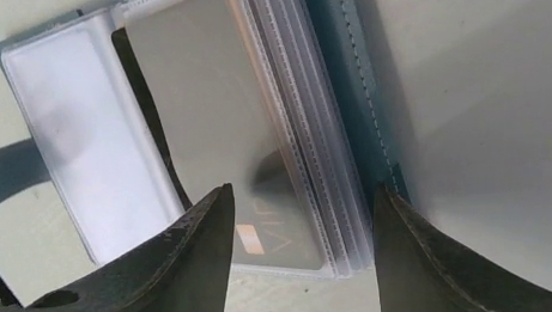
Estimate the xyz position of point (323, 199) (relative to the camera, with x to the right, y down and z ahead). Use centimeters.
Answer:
(1.4, 1.2, 14.7)

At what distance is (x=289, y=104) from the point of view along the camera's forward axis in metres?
0.140

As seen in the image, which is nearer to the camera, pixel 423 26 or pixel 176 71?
pixel 423 26

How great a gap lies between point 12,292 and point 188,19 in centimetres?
24.1

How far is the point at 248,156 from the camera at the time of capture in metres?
0.153

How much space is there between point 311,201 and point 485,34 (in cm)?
6.5

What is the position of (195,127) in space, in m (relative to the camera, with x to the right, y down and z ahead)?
(-0.024, -0.009, 0.160)

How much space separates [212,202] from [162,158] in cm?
5.6

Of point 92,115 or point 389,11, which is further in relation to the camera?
point 92,115

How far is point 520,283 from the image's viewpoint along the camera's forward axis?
0.263 ft

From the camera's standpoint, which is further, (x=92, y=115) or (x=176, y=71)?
(x=92, y=115)

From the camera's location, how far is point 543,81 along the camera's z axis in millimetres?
119

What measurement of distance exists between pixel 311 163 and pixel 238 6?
47 mm

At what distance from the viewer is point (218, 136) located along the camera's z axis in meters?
0.157

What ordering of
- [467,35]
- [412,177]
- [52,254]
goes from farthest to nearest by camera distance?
1. [52,254]
2. [412,177]
3. [467,35]

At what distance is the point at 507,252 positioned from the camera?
5.60 inches

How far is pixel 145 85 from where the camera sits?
6.57 inches

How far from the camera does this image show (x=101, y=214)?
21.3 centimetres

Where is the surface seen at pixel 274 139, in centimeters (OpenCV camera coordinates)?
(0.0, -0.5, 14.6)

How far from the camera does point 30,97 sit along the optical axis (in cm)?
20.6

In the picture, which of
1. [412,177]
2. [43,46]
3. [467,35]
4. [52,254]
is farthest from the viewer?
[52,254]

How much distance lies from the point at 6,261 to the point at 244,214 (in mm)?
197

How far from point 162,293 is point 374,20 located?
0.296 ft
